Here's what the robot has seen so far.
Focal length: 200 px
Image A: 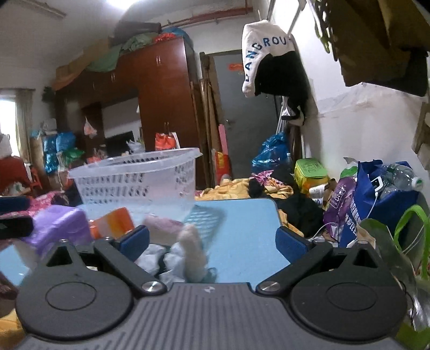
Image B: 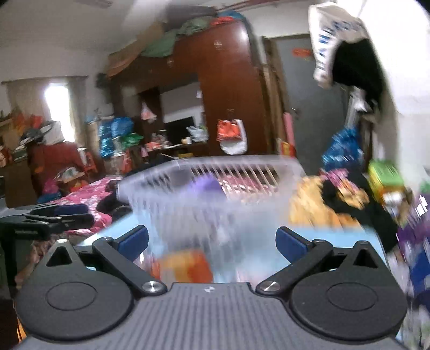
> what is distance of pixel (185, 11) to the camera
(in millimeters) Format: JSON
{"result_mm": 2262}
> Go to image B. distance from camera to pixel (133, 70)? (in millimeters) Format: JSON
{"result_mm": 2880}
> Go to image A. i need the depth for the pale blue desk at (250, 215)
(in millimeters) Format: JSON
{"result_mm": 375}
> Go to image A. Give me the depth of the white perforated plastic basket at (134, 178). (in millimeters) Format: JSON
{"result_mm": 320}
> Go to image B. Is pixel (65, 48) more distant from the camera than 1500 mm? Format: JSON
{"result": true}
